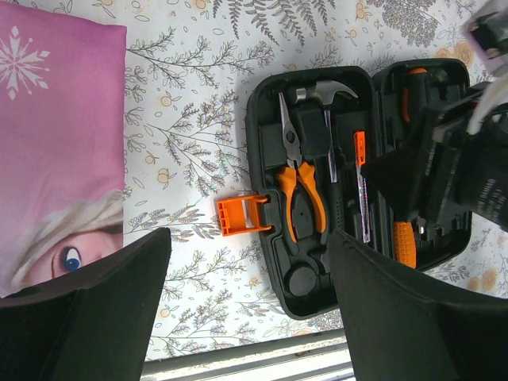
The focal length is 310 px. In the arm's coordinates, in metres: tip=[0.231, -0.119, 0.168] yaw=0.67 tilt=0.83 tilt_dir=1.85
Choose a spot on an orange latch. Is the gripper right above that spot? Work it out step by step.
Orange latch: at (232, 212)
Where the gripper would land: (186, 194)
Error right in the picture ≈ 0.044 m
Error up in the picture ≈ -0.019 m
Picture right, in the arm's axes = (cos(yaw), sin(yaw)) = (cos(0.67), sin(0.67)) = (0.784, 0.621)
Picture up, in the arm's axes = (-sin(yaw), cos(yaw)) = (-0.621, 0.784)
Move = error right × picture right + error up × picture up = 0.044 × (0.784, 0.621) + (-0.019) × (-0.621, 0.784) = (0.046, 0.012) m
New position = tip + move = (0.231, -0.119) + (0.046, 0.012) = (0.277, -0.107) m
Distance to move = √(0.046² + 0.012²) = 0.048 m
Lined up (within 0.02 m)? 0.048 ≥ 0.02, so no
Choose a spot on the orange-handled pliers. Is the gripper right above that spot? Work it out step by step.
Orange-handled pliers: at (288, 178)
Where the gripper would land: (186, 194)
Error right in the picture ≈ 0.095 m
Error up in the picture ≈ 0.015 m
Picture right, in the arm's axes = (cos(yaw), sin(yaw)) = (cos(0.67), sin(0.67)) = (0.784, 0.621)
Picture up, in the arm's axes = (-sin(yaw), cos(yaw)) = (-0.621, 0.784)
Move = error right × picture right + error up × picture up = 0.095 × (0.784, 0.621) + 0.015 × (-0.621, 0.784) = (0.065, 0.071) m
New position = tip + move = (0.231, -0.119) + (0.065, 0.071) = (0.296, -0.048) m
Distance to move = √(0.065² + 0.071²) = 0.096 m
Lined up (within 0.02 m)? 0.096 ≥ 0.02, so no
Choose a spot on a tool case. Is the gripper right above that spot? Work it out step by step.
Tool case: at (369, 109)
Where the gripper would land: (186, 194)
Error right in the picture ≈ 0.189 m
Error up in the picture ≈ 0.087 m
Picture right, in the arm's axes = (cos(yaw), sin(yaw)) = (cos(0.67), sin(0.67)) = (0.784, 0.621)
Picture up, in the arm's axes = (-sin(yaw), cos(yaw)) = (-0.621, 0.784)
Move = error right × picture right + error up × picture up = 0.189 × (0.784, 0.621) + 0.087 × (-0.621, 0.784) = (0.094, 0.186) m
New position = tip + move = (0.231, -0.119) + (0.094, 0.186) = (0.325, 0.067) m
Distance to move = √(0.094² + 0.186²) = 0.208 m
Lined up (within 0.02 m)? 0.208 ≥ 0.02, so no
